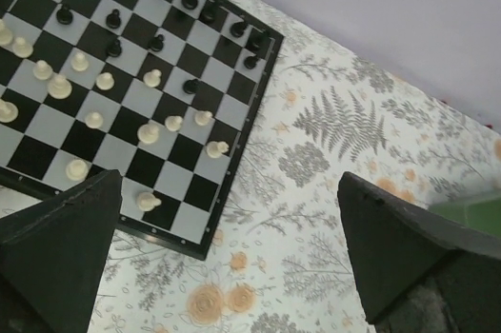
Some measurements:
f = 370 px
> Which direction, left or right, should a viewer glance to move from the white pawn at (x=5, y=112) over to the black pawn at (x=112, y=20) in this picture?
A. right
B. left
A
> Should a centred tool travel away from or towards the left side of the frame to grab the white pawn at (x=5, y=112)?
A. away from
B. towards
B
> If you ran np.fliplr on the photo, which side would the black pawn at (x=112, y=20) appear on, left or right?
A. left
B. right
B
